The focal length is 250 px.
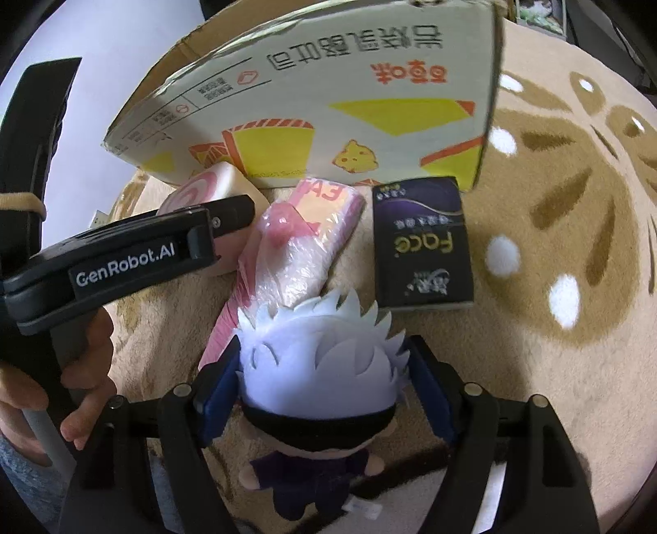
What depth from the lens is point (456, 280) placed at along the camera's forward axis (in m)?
0.096

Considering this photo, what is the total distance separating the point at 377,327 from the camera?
10.0cm

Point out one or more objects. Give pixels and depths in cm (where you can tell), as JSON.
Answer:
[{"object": "dark tissue pack", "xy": [423, 247], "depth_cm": 10.6}, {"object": "beige patterned rug", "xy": [575, 247]}, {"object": "white-haired doll", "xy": [320, 370], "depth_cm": 8.0}, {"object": "pink plastic-wrapped pack", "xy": [296, 255], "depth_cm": 12.5}]

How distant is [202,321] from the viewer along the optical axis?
0.164m

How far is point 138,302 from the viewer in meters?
0.199

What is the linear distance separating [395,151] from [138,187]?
1.249 ft

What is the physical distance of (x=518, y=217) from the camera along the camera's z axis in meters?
0.108

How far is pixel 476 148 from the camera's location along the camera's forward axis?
87 mm

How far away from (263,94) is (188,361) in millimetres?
177

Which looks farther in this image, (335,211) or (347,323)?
(335,211)

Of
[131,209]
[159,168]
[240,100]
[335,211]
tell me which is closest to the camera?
[240,100]

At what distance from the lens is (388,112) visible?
82 millimetres

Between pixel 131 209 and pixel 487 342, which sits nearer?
pixel 487 342

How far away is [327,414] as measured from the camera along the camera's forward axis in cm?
7.8

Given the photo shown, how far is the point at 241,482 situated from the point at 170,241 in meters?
0.105

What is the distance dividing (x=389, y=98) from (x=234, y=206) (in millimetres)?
89

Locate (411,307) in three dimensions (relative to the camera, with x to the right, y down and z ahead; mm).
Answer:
(36, 15, 104)

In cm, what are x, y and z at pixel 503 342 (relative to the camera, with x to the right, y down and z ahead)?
(8.5, 3.4, 9.7)
